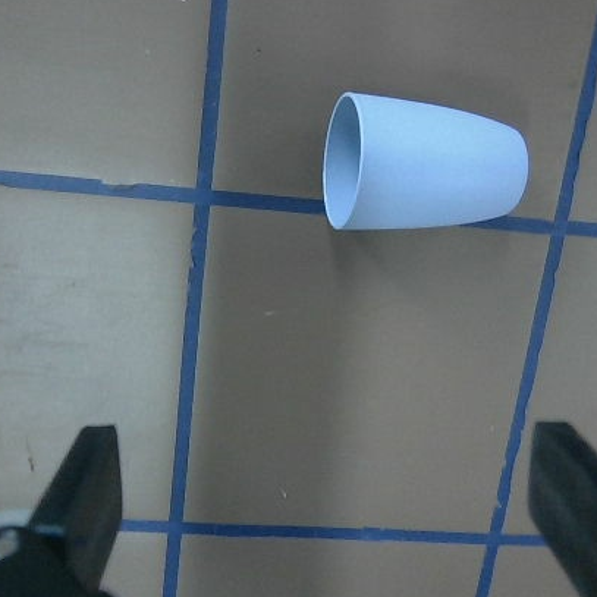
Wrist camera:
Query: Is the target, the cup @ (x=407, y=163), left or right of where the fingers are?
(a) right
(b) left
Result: (a) right
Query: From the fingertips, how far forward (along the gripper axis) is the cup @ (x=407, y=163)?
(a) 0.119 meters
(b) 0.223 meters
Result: (b) 0.223 meters
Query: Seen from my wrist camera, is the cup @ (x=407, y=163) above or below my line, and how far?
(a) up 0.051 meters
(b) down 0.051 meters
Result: (a) up 0.051 meters
